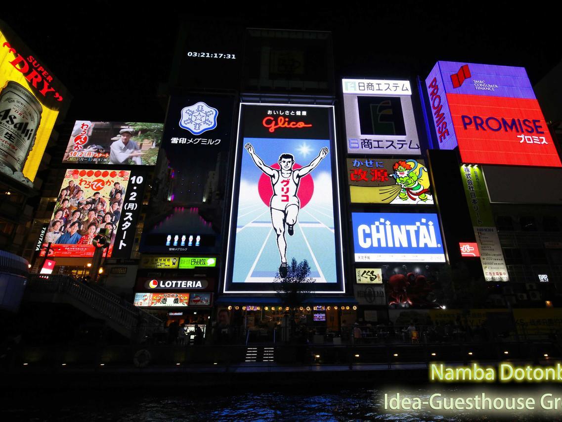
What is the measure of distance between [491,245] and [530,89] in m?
25.7

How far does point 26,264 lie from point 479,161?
43.3m

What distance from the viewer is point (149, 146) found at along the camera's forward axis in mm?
40375

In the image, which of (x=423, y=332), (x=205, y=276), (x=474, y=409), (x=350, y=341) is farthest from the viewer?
(x=205, y=276)

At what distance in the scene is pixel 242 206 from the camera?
1218 inches

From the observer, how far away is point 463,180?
3399 centimetres

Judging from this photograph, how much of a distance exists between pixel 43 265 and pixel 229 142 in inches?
840

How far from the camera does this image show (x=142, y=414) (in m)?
9.84

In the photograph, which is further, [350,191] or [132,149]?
[132,149]

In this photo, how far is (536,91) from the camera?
4975cm

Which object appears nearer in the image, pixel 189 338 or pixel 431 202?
pixel 189 338

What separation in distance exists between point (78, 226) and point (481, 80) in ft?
180

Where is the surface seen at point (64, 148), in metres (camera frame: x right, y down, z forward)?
(-31.88, -9.21, 45.55)

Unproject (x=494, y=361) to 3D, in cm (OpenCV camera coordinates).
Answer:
(984, 693, 1346)

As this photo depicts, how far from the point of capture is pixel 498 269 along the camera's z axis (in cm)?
3027

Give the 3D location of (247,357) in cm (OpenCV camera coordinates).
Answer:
(-171, 753, 1554)

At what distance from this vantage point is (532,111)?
38.7 m

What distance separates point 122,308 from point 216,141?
785 inches

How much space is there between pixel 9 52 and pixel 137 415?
101ft

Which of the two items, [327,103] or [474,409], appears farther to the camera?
[327,103]

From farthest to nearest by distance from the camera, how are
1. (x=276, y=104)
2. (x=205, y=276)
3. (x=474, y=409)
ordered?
(x=276, y=104), (x=205, y=276), (x=474, y=409)

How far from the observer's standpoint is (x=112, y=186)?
123 feet

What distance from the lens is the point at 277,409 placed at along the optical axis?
10.2 m
